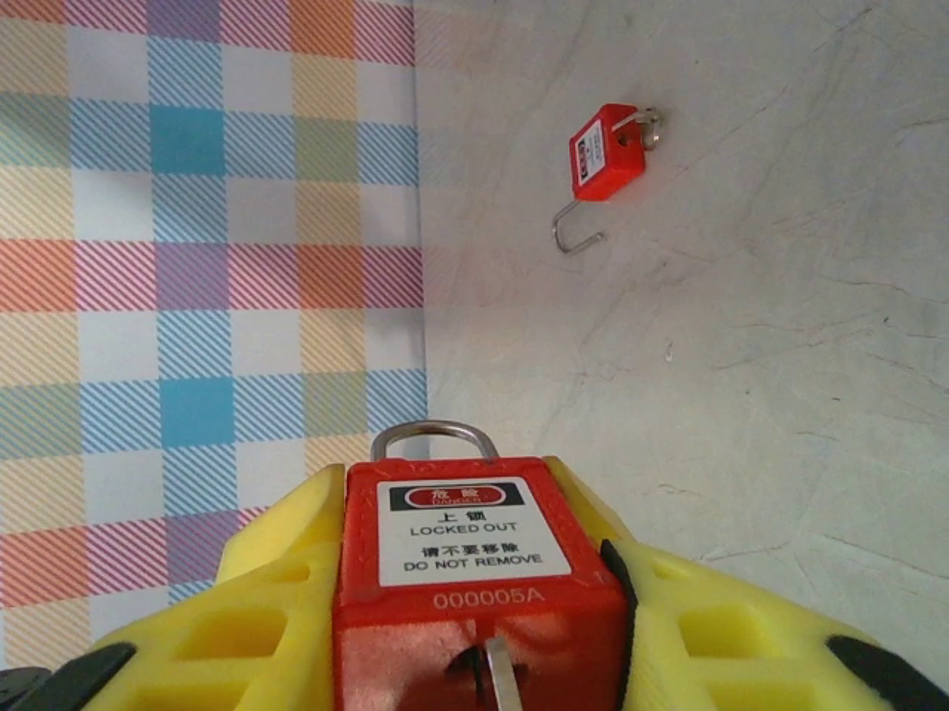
Does the extended centerline of the gripper come within 1.8 inches of the key near <650, 126>? Return a boolean.
false
Vertically, in the gripper's view, how far is the red padlock near <460, 533> from the jaws' center line (inches)? Just the number. Count down as positive.
-0.4
how far sideways is the red padlock near <460, 533> from the tool tip
Measure in inches. Just the number. Positive means right.
-0.1
Looking down the gripper's axis, how far ahead of the tips is the key near <650, 126> (inches)? Just the number.
10.2
